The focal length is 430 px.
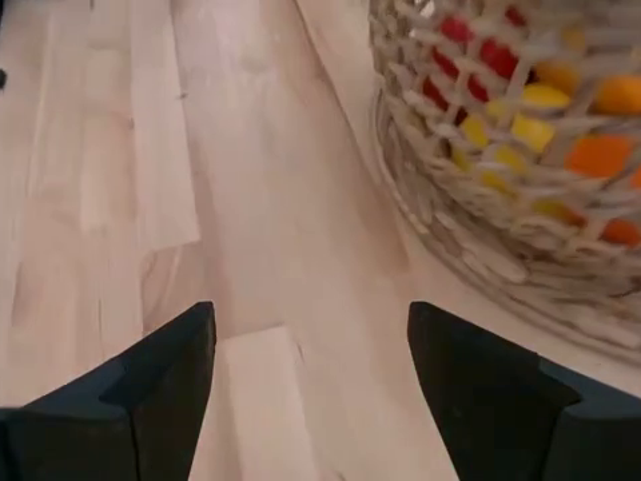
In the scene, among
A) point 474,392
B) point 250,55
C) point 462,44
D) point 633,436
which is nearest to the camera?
point 633,436

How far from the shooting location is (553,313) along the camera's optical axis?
0.275 m

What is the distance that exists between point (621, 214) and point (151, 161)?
31.7cm

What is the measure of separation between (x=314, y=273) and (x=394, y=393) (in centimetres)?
9.2

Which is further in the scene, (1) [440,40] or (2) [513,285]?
(2) [513,285]

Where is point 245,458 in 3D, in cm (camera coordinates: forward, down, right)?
(23.9, 12.2, -4.2)

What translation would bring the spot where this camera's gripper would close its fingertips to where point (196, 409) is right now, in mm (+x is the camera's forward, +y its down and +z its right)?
(-24, 15, -25)

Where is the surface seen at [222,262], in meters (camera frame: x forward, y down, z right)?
(0.305, 0.016, -0.070)

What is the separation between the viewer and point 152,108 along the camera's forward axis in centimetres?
38.7

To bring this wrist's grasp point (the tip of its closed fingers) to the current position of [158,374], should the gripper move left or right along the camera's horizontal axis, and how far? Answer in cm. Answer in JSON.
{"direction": "left", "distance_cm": 2.5}

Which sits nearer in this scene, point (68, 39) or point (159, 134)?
point (159, 134)

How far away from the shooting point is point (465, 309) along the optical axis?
0.287 meters

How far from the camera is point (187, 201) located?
1.093ft

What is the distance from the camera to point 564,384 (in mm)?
69

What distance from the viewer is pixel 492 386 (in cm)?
7.6

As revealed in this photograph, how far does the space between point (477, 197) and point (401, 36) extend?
96 mm

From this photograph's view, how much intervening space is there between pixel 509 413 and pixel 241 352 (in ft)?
0.718

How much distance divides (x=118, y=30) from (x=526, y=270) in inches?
18.12

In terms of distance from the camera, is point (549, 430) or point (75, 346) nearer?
point (549, 430)

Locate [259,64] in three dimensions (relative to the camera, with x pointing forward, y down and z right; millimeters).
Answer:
(418, -170, -60)

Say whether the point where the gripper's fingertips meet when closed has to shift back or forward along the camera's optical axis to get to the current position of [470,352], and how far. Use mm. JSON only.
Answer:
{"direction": "back", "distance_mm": 28}

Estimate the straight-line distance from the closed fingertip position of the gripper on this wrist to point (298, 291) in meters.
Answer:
0.185

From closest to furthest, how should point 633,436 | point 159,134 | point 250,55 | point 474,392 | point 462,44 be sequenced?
point 633,436 → point 474,392 → point 462,44 → point 159,134 → point 250,55

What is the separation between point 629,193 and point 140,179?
315mm

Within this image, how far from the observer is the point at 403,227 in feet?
1.048

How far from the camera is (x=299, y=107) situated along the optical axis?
0.386m

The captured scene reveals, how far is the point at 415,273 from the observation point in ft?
0.986
